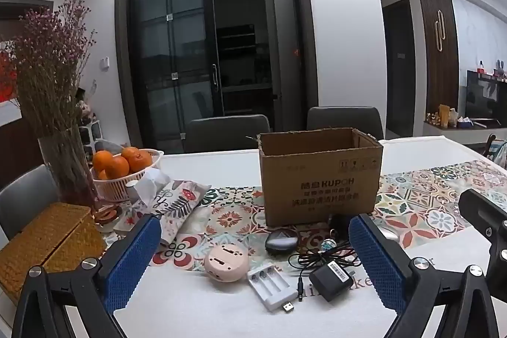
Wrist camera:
Prompt: Which one is closer up, the black power adapter or the dark oval mouse?
Response: The black power adapter.

Prompt: Which of the open cardboard box and the white table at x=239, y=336 is at the greater distance from the camera?
Response: The open cardboard box.

Prompt: Set the gripper width for the dark oval mouse: how wide is it, in cm?
Response: 5.7 cm.

